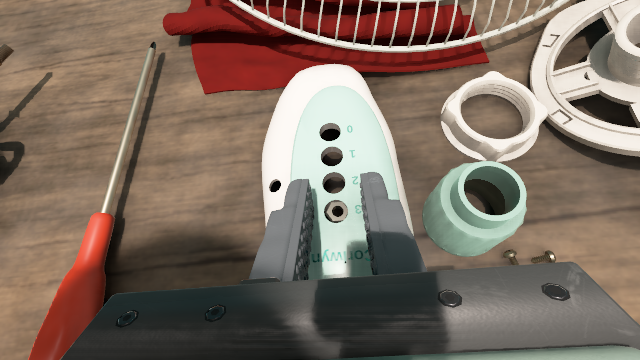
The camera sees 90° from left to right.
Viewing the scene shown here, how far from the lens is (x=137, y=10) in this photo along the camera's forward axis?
1.023ft

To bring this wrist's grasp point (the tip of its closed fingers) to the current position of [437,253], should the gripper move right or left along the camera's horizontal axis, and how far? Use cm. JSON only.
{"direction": "right", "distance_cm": 6.3}

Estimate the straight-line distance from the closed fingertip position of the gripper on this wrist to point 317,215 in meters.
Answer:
0.02

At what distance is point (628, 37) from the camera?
19.5 cm

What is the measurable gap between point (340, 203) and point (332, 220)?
1.1cm

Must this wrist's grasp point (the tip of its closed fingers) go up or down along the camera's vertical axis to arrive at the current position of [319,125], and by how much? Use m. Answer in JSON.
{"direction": "up", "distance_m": 0.040}

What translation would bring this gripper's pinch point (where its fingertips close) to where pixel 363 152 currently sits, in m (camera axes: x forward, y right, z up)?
(0.022, 0.017, 0.023)

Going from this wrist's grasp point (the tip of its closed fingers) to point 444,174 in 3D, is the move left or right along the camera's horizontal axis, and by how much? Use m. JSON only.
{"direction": "right", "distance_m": 0.074}

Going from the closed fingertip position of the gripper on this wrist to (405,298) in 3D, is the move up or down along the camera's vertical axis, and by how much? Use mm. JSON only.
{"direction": "down", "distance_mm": 18}

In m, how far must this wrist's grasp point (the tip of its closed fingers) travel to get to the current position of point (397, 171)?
0.05

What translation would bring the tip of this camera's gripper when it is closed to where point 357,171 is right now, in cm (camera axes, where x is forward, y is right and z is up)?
(1.7, 1.3, 1.1)

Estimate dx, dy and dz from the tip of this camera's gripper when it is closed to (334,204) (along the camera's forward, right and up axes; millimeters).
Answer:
(12, 0, -7)

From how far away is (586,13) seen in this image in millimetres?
223

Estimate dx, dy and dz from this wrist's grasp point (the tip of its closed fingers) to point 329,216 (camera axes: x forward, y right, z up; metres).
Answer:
(0.010, -0.003, -0.013)

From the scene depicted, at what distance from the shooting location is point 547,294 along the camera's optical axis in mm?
64

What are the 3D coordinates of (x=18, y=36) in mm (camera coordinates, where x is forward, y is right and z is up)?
(318, -299, 143)

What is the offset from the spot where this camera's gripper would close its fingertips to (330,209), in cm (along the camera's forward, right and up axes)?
(1.1, -0.3, -0.9)

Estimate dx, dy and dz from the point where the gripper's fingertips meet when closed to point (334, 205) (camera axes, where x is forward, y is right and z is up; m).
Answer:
(0.012, 0.000, -0.007)
